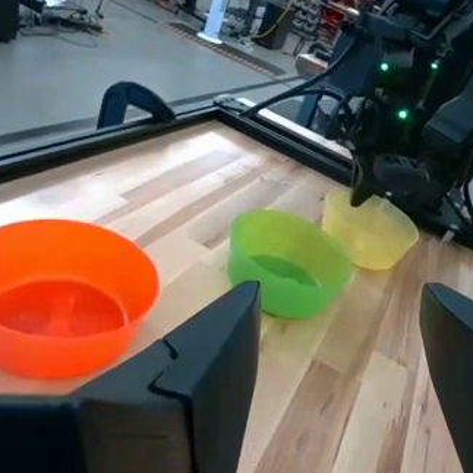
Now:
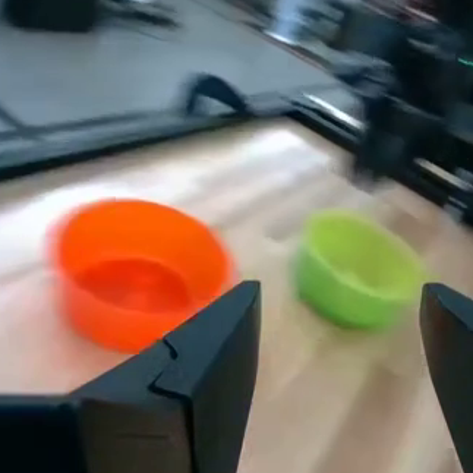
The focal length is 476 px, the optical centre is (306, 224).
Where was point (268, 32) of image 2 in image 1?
[196, 33]
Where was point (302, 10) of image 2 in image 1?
[228, 9]
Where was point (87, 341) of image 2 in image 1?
[4, 374]
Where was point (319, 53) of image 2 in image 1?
[248, 51]
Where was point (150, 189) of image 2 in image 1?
[70, 205]
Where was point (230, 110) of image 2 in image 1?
[150, 116]
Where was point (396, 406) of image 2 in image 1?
[334, 398]
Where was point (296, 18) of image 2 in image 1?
[222, 17]
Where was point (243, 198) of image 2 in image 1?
[171, 206]
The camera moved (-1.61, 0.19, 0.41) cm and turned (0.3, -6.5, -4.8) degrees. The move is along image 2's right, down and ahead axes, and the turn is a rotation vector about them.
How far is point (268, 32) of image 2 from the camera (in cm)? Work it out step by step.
Same point in image 1: (196, 33)
Lens distortion: small
With the camera's turn undone = (196, 33) rotated by (-0.3, 6.5, 4.8) degrees = (268, 33)
Parallax in y = 33 - 32 = 1 px, too small to triangulate
Depth by eye ~ 545.0 cm
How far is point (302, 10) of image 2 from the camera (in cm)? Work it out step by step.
Same point in image 1: (228, 9)
Lens distortion: small
With the camera's turn undone = (228, 9) rotated by (-0.3, 6.5, 4.8) degrees = (301, 11)
Parallax in x = 301 - 302 = -1 px, too small to triangulate
Depth by eye ~ 564.0 cm
